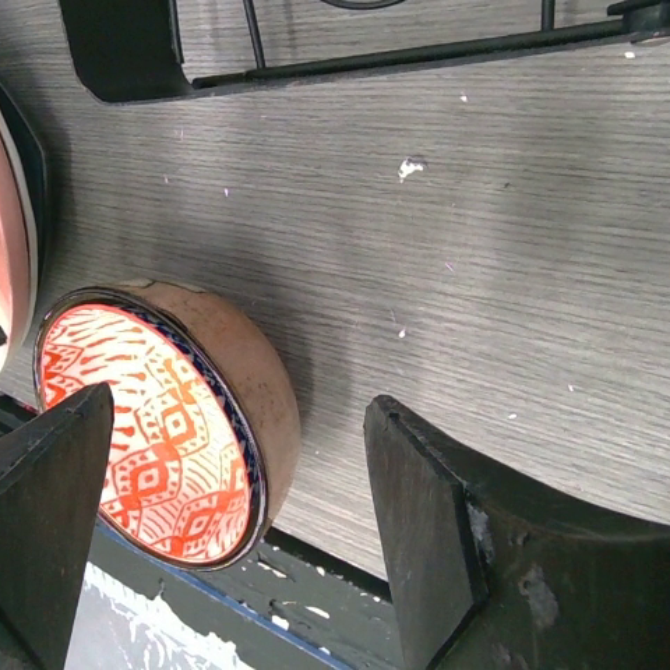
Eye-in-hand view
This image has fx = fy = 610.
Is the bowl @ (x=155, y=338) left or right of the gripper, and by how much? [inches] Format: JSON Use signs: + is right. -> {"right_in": -1.2}
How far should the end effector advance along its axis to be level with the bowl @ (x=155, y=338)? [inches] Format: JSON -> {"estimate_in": 2.2}
